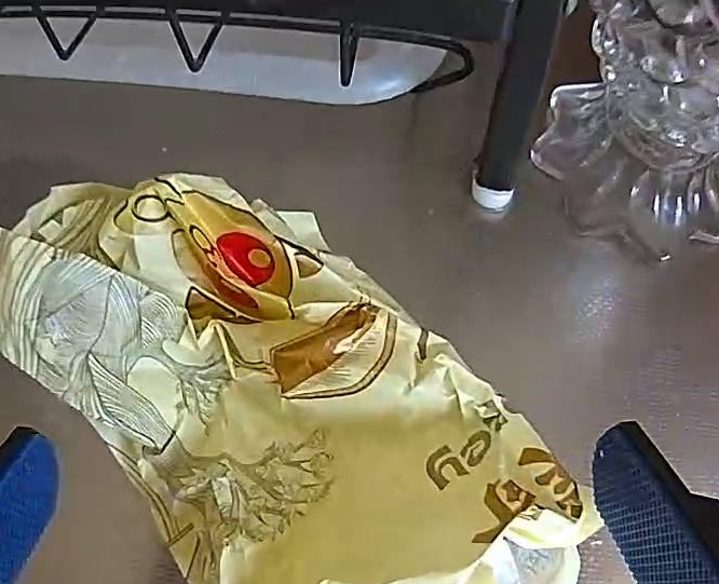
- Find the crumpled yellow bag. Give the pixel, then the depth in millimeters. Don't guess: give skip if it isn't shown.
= 300,438, 106 millimeters
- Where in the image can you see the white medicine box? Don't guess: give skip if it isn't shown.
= skip
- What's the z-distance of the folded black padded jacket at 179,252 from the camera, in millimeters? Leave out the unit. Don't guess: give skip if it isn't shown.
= skip
